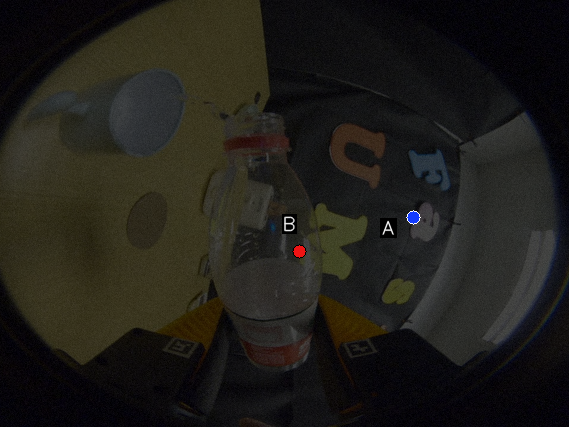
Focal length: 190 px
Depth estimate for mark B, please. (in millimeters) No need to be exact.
~88 mm
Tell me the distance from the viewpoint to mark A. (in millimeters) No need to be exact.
~942 mm
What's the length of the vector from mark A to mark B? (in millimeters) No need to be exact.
~1128 mm
